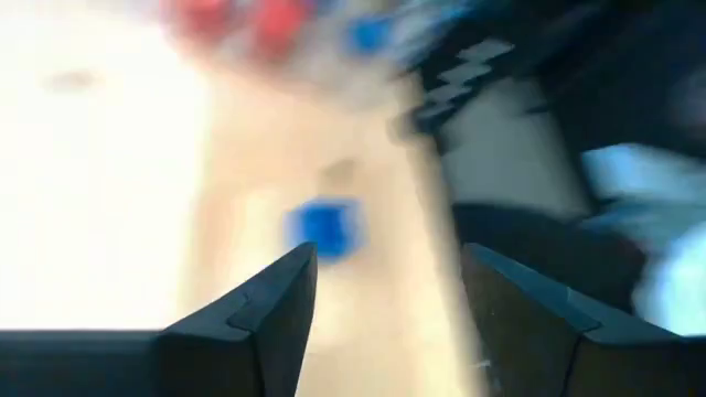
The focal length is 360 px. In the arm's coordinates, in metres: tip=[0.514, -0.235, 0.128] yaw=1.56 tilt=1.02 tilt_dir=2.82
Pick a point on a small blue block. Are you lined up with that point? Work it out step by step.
Small blue block: pixel (325, 225)
Going straight down, the gripper lands at: (276, 346)
Offset right in the picture ≈ 0.015 m
Offset up in the picture ≈ 0.068 m
Picture right, in the arm's axes = (cos(yaw), sin(yaw)) = (cos(1.56), sin(1.56)) = (0.011, 1.000)
Picture up, in the arm's axes = (-sin(yaw), cos(yaw)) = (-1.000, 0.011)
Move = offset right * picture right + offset up * picture up = 0.015 * (0.011, 1.000) + 0.068 * (-1.000, 0.011) = (-0.068, 0.016) m
Goal = tip + move = (0.514, -0.235) + (-0.068, 0.016) = (0.446, -0.219) m
Length of the move = sqrt((-0.068)^2 + 0.016^2) = 0.070 m
Lined up (within 0.02 m)? 0.070 >= 0.02, so no
